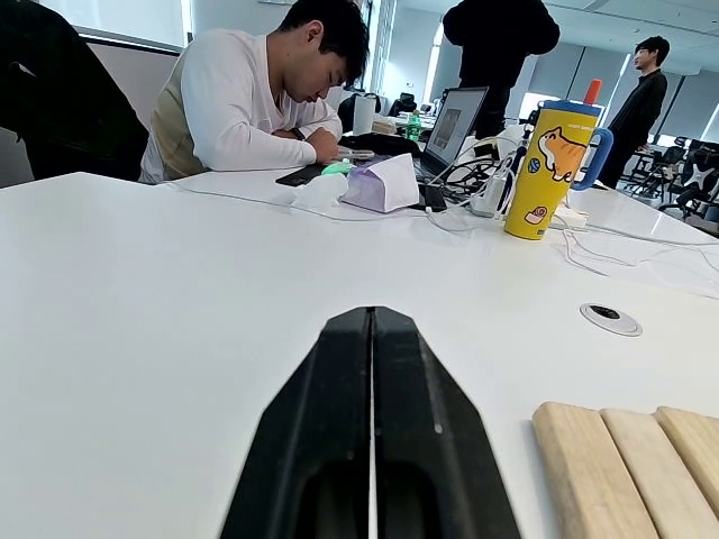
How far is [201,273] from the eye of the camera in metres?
0.329

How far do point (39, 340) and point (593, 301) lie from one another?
0.514 metres

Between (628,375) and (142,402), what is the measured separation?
35.5cm

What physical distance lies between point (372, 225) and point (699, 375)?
41.5 cm

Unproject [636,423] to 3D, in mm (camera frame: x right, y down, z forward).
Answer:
(162, 78, 205)

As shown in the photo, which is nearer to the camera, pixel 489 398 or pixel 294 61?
pixel 489 398

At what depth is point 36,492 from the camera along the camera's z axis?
144 millimetres

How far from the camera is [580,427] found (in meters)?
0.195

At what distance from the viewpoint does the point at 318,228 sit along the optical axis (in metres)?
0.491

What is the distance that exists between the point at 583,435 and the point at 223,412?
20.3 cm

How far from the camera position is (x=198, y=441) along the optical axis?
0.582 feet

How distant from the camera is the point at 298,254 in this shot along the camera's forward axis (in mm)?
400

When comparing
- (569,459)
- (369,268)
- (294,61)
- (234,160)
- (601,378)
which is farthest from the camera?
(294,61)

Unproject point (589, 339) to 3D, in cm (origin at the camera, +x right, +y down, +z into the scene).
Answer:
(21.0, 4.3, 32.3)

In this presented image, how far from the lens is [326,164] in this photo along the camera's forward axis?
0.917 meters

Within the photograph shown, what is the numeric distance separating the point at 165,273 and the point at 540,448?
33.1 centimetres

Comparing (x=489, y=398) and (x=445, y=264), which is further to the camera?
(x=445, y=264)

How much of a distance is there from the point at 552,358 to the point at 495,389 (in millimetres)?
78

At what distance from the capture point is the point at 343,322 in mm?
85

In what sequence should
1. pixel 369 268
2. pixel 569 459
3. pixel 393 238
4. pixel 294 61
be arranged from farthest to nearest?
pixel 294 61
pixel 393 238
pixel 369 268
pixel 569 459

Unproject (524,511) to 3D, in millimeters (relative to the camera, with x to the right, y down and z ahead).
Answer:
(78, 108, 170)

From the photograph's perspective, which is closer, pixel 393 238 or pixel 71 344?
pixel 71 344

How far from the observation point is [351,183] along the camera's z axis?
61.4 cm
